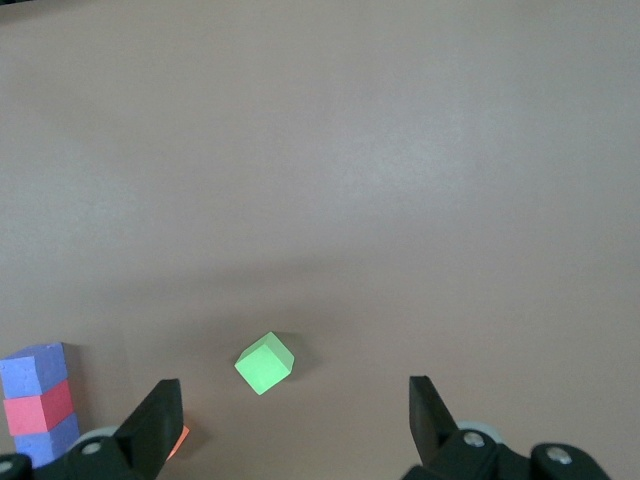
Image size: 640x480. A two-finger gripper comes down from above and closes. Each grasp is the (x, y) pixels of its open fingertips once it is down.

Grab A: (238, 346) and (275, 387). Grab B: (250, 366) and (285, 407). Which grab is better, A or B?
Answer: A

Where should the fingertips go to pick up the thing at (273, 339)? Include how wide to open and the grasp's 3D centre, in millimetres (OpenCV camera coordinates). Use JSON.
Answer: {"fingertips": [[248, 339], [282, 382]], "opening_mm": 87, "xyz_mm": [-88, 185, 596]}

